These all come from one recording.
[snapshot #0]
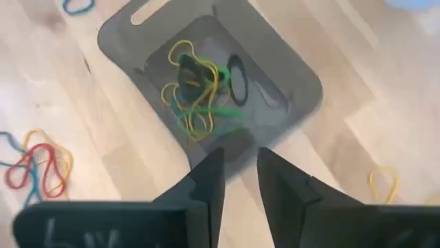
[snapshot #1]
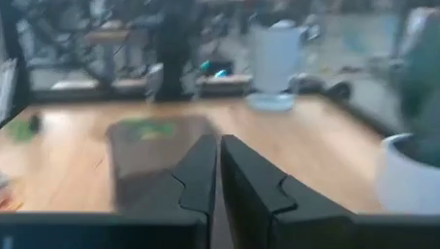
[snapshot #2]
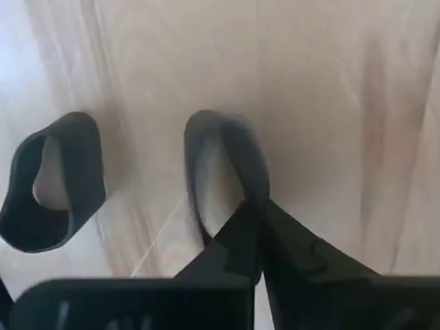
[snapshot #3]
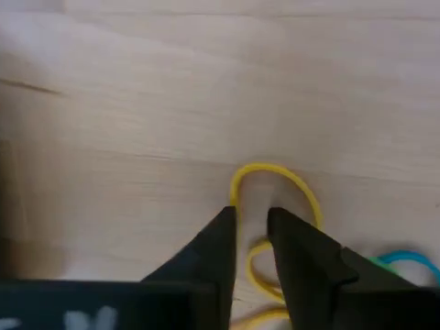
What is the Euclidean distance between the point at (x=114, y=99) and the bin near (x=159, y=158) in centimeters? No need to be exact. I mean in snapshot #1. I'd say 36 centimetres.
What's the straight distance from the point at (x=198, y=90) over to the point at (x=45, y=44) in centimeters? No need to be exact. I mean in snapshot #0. My estimate is 24 centimetres.
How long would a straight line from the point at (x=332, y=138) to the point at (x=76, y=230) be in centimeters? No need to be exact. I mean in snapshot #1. roughly 59 centimetres
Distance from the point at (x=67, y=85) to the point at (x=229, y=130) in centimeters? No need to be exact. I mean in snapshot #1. About 44 centimetres.
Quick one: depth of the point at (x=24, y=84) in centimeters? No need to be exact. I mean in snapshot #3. It's roughly 10 centimetres from the lens.
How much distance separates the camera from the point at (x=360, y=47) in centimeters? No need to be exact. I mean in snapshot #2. I'd say 8 centimetres.
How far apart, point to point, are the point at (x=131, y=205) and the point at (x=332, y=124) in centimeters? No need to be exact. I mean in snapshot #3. I'd say 7 centimetres.
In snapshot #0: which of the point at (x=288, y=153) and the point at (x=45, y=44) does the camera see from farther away the point at (x=45, y=44)
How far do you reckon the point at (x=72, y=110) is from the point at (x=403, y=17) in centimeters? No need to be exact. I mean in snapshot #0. Best guess: 44 centimetres.
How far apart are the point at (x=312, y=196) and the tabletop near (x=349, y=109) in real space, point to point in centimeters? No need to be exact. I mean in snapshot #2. Just about 3 centimetres.
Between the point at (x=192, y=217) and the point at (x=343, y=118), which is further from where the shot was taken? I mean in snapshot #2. My answer is the point at (x=192, y=217).
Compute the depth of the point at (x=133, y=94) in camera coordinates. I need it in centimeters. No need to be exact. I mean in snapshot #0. It's 29 centimetres away.
